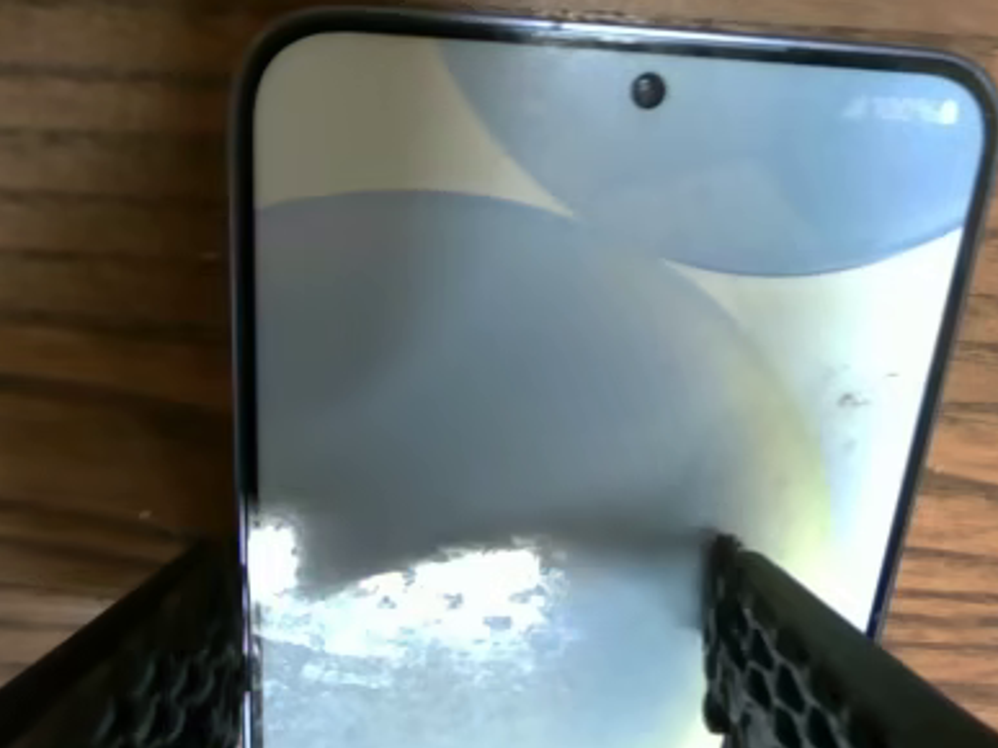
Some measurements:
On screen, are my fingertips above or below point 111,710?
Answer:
above
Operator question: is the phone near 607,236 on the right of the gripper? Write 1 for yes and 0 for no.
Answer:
1
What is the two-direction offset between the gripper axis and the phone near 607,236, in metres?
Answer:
right: 0.013 metres; up: 0.038 metres
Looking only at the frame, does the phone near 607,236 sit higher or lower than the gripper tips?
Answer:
higher
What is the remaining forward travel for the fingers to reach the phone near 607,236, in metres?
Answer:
0.012 metres
